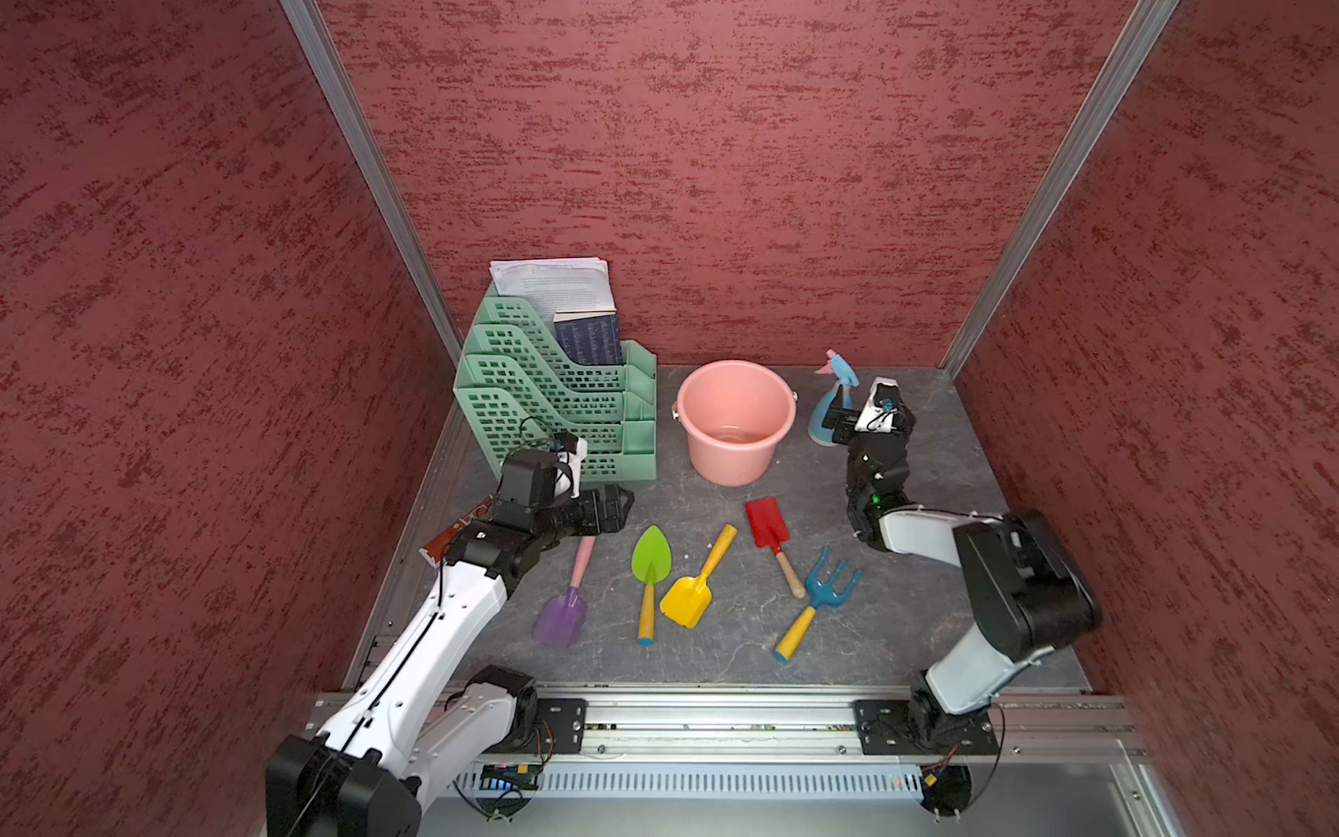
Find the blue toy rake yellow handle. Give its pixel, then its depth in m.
(821, 596), 0.894 m
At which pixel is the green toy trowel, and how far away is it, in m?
(651, 552), 0.927 m
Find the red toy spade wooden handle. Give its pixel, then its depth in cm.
(770, 529), 96.2 cm
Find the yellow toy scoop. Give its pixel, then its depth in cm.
(685, 601), 86.9 cm
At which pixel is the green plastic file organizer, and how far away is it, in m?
(513, 386), 0.922 m
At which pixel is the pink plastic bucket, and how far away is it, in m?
(733, 415), 1.068 m
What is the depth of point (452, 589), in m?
0.51
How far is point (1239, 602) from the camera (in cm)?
61.5
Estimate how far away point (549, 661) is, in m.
0.82
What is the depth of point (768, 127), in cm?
83.7
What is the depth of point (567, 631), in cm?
83.5
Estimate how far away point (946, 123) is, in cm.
83.4
